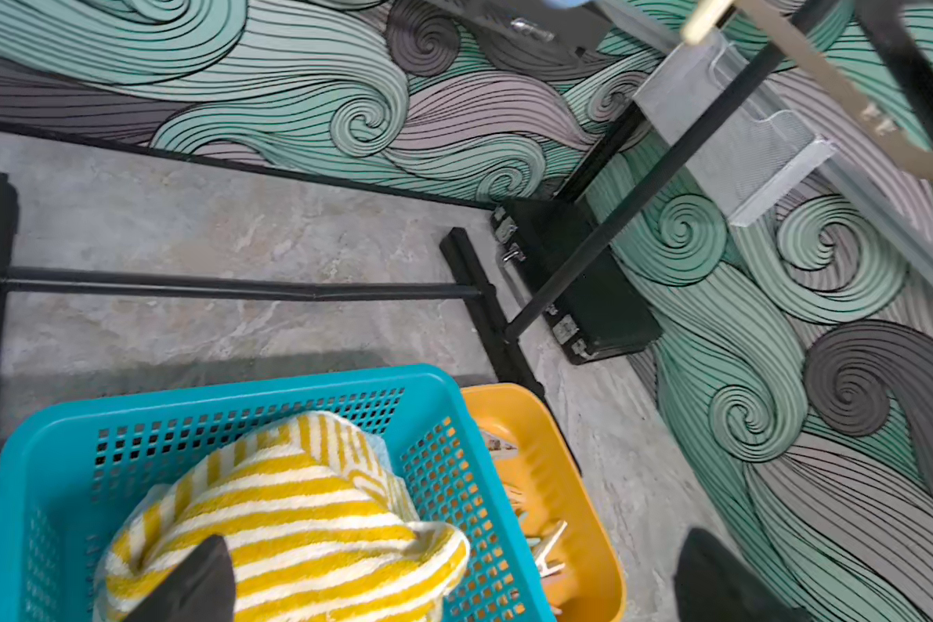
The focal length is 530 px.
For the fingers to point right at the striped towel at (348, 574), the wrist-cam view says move down.
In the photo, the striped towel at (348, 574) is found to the left of the gripper.
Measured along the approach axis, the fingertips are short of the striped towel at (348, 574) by 13.9 cm.
